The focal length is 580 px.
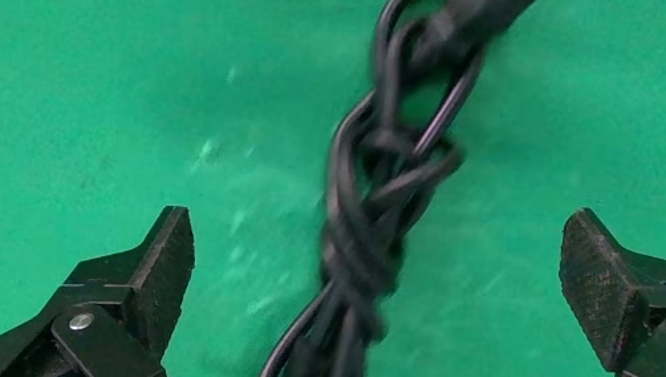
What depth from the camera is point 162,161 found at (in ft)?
0.750

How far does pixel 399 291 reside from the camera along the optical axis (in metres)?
0.232

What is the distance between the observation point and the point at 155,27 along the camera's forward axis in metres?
0.223

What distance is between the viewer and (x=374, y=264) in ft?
0.657

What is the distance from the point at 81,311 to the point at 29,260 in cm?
14.7

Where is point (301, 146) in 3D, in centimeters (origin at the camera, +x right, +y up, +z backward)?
(-1.2, 1.6, -22.6)

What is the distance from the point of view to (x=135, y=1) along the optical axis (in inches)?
8.77

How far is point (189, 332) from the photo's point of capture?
23.6 centimetres

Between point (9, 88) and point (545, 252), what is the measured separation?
0.222 m

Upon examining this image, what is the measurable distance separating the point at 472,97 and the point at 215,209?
0.360 feet

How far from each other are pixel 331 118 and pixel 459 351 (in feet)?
0.352

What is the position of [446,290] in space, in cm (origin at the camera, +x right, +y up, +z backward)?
(4.6, -4.1, -23.1)

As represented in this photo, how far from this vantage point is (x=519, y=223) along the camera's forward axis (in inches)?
8.98

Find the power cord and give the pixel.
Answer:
[374, 205]

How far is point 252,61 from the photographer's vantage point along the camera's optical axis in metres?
0.224
